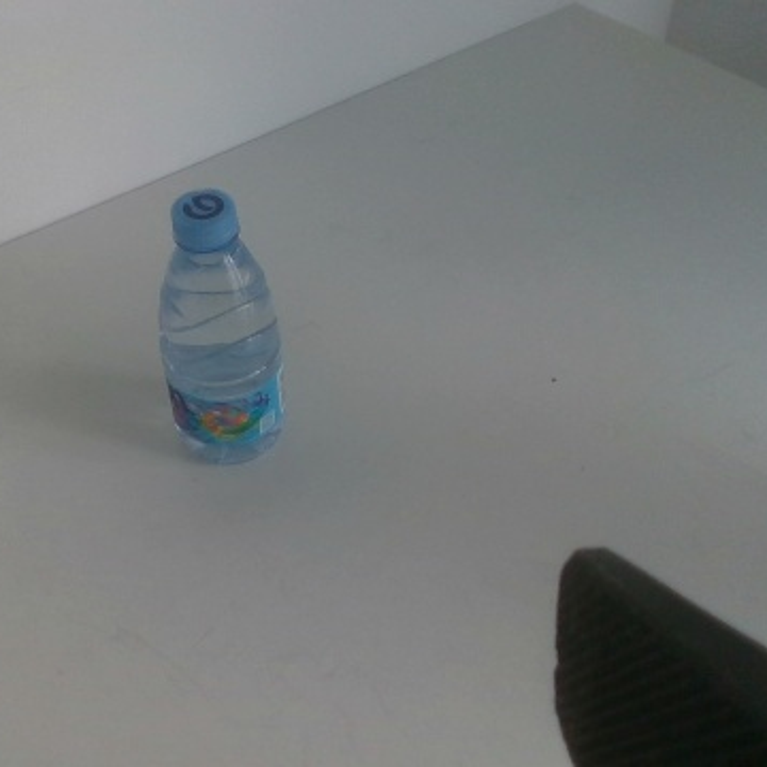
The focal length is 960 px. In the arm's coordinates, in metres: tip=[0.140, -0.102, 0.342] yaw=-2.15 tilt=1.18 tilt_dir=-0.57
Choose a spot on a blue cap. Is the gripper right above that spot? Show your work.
Blue cap: at (205, 220)
Spot straight below the gripper: below the picture
Offset right in the picture ≈ -0.024 m
Offset up in the picture ≈ 0.307 m
Picture right, in the arm's axes = (cos(yaw), sin(yaw)) = (cos(-2.15), sin(-2.15)) = (-0.547, -0.837)
Picture up, in the arm's axes = (-sin(yaw), cos(yaw)) = (0.837, -0.547)
Move = offset right × picture right + offset up × picture up = -0.024 × (-0.547, -0.837) + 0.307 × (0.837, -0.547) = (0.270, -0.148) m
New position = tip + move = (0.140, -0.102) + (0.270, -0.148) = (0.410, -0.250) m
Length of the move = √(0.270² + (-0.148)²) = 0.308 m
Lined up (within 0.02 m)? 0.308 ≥ 0.02, so no
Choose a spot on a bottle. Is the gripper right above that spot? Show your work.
Bottle: at (220, 322)
Spot straight below the gripper: below the picture
Offset right in the picture ≈ -0.021 m
Offset up in the picture ≈ 0.301 m
Picture right, in the arm's axes = (cos(yaw), sin(yaw)) = (cos(-2.15), sin(-2.15)) = (-0.547, -0.837)
Picture up, in the arm's axes = (-sin(yaw), cos(yaw)) = (0.837, -0.547)
Move = offset right × picture right + offset up × picture up = -0.021 × (-0.547, -0.837) + 0.301 × (0.837, -0.547) = (0.263, -0.147) m
New position = tip + move = (0.140, -0.102) + (0.263, -0.147) = (0.403, -0.249) m
Length of the move = √(0.263² + (-0.147)²) = 0.301 m
Lined up (within 0.02 m)? 0.301 ≥ 0.02, so no
